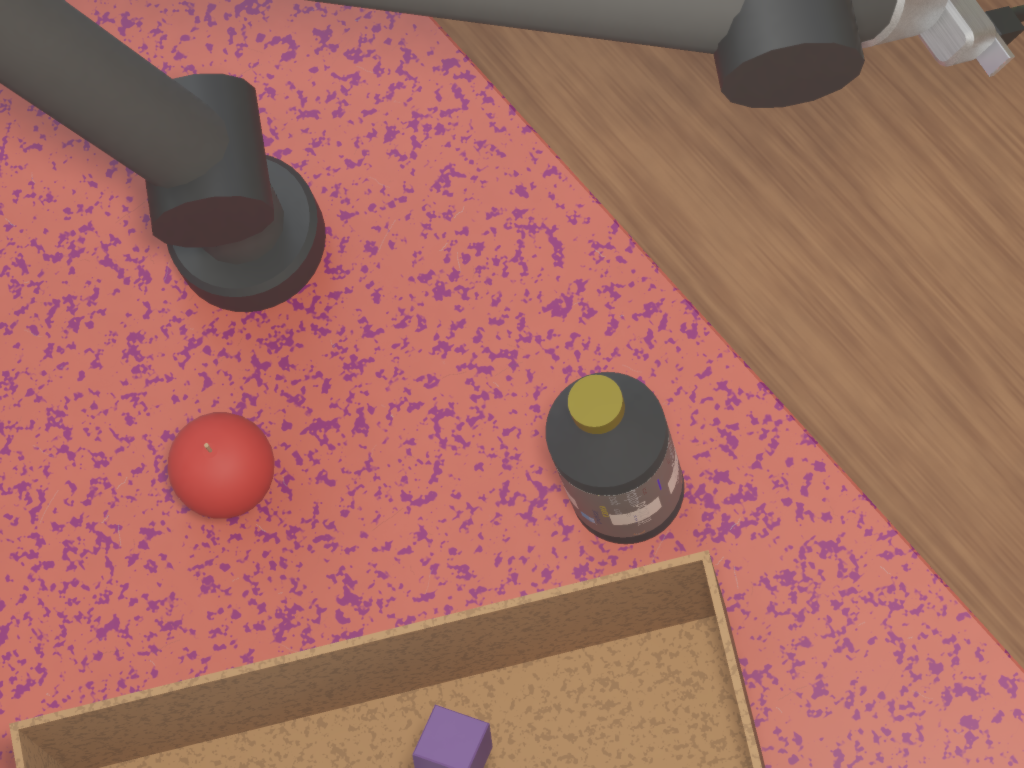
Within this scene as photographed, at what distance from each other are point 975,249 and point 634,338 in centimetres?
77.4

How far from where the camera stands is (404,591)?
201.9 cm

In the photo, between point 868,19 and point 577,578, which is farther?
point 577,578

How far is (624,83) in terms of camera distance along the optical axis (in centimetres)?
284.8

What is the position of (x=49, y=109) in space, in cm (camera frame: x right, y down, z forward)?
(-24.7, -14.6, 182.5)

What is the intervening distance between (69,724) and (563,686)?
287mm

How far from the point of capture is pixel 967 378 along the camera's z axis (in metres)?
2.725

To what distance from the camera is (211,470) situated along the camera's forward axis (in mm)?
1999

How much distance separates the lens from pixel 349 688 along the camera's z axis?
1964 mm

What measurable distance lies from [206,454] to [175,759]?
0.179 meters

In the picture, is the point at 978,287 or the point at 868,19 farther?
the point at 978,287

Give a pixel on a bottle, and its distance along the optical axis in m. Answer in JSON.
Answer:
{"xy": [615, 457], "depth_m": 1.889}

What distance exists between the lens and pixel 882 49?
9.272 ft

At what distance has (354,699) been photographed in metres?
1.987

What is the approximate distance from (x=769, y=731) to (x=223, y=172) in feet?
1.465

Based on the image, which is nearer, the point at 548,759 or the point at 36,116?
the point at 548,759

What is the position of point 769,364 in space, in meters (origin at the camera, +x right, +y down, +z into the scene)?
(0.207, -0.016, 2.751)

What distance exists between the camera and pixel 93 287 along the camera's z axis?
2.110 meters
